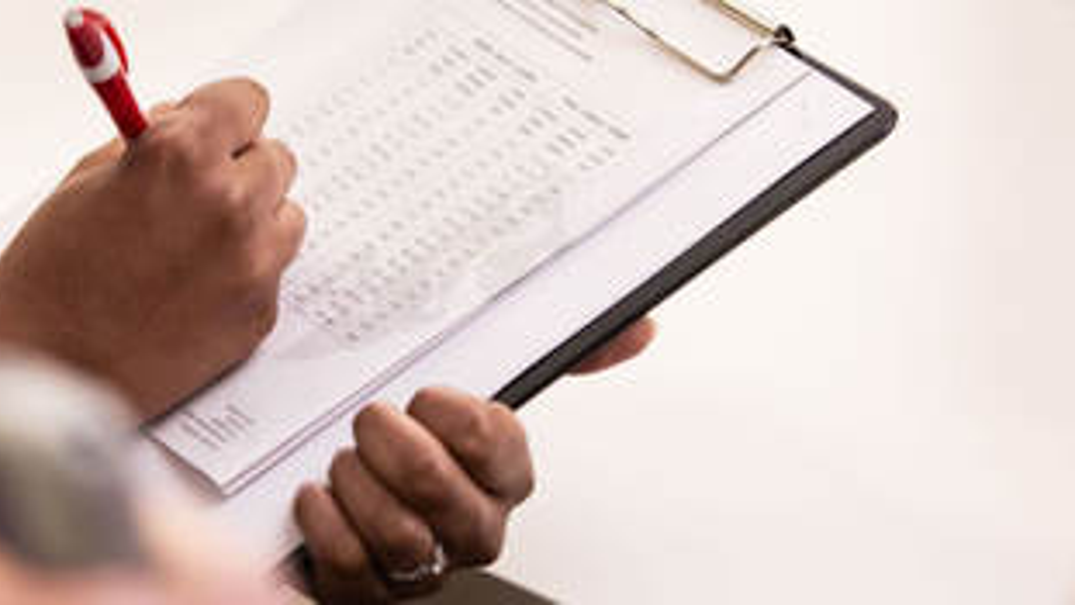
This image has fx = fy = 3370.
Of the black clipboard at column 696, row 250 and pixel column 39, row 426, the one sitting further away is the black clipboard at column 696, row 250.
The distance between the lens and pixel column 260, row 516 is 1.17 m.
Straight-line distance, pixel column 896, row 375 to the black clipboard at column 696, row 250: 0.17 m.
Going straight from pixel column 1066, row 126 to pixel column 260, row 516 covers 0.43 m.
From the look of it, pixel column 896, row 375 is 1.33 m from the camera.
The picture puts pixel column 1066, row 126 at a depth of 1.40 m.
